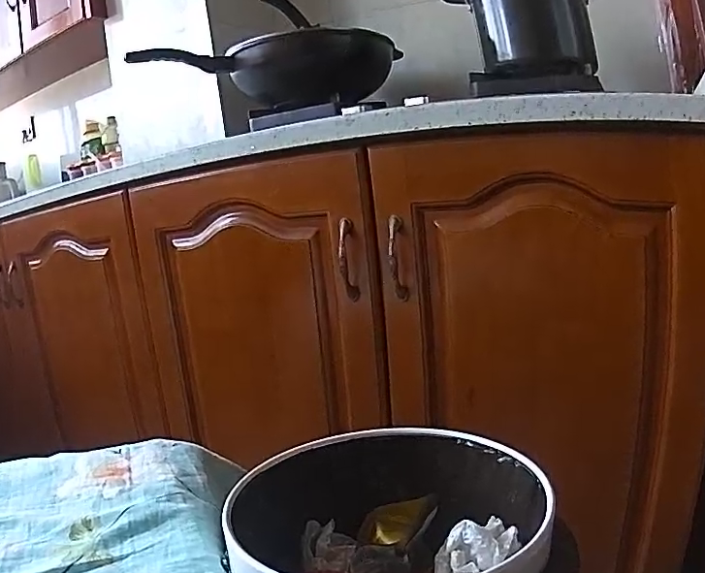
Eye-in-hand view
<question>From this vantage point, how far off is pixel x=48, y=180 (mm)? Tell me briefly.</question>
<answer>Around 1535 millimeters.</answer>
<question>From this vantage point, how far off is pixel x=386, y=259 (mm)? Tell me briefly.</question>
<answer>Around 797 millimeters.</answer>
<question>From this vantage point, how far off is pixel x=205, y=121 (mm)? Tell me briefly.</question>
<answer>Around 1245 millimeters.</answer>
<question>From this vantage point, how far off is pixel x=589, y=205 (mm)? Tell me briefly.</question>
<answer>Around 668 millimeters.</answer>
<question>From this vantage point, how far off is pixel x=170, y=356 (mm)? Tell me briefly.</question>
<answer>Around 1015 millimeters.</answer>
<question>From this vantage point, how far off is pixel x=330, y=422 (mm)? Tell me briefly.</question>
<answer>Around 889 millimeters.</answer>
